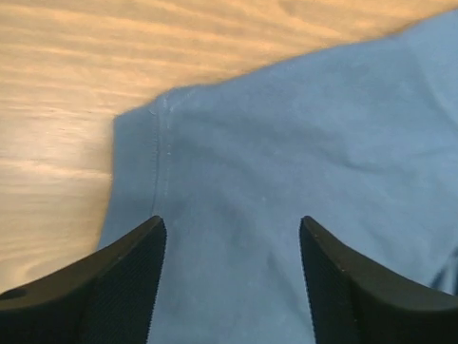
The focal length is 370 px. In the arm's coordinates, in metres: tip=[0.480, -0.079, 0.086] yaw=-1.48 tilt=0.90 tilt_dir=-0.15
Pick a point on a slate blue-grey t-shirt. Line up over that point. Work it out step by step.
Slate blue-grey t-shirt: at (405, 140)
Going straight down, the gripper lands at: (199, 203)
Gap right in the picture ≈ 0.149 m
Gap up in the picture ≈ 0.041 m
Picture right, in the arm's axes = (cos(yaw), sin(yaw)) = (cos(-1.48), sin(-1.48)) = (0.091, -0.996)
Picture up, in the arm's axes = (-sin(yaw), cos(yaw)) = (0.996, 0.091)
Move = gap right × picture right + gap up × picture up = 0.149 × (0.091, -0.996) + 0.041 × (0.996, 0.091) = (0.054, -0.145) m
Goal = tip + move = (0.480, -0.079) + (0.054, -0.145) = (0.534, -0.224) m
Length of the move = √(0.054² + (-0.145)²) = 0.155 m
Lined up before the move (within 0.02 m)? 0.155 ≥ 0.02, so no
